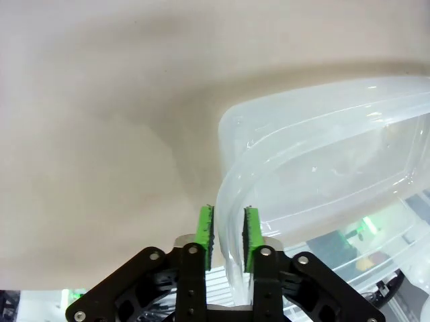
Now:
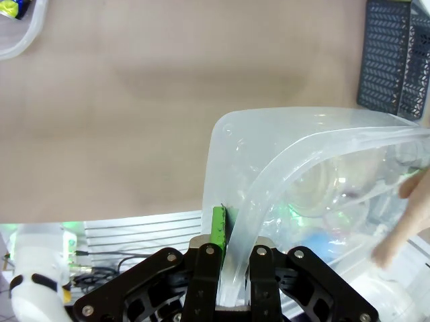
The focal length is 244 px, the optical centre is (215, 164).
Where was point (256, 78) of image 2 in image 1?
[185, 24]
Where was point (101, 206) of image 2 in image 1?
[43, 279]
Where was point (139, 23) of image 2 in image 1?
out of view
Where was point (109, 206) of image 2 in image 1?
[51, 279]
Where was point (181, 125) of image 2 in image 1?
[66, 174]
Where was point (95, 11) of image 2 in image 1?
out of view
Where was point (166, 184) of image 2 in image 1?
[101, 255]
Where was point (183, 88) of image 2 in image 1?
[34, 113]
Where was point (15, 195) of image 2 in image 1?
out of view
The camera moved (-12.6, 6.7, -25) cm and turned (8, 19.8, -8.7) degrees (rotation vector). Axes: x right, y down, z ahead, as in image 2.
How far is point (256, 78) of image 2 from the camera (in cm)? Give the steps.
Same point in image 1: (185, 24)
Lens distortion: too large to triangulate
Estimated depth ~ 38.8 cm
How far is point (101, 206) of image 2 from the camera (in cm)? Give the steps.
Same point in image 1: (43, 279)
Lens distortion: too large to triangulate
Estimated depth ~ 37.6 cm
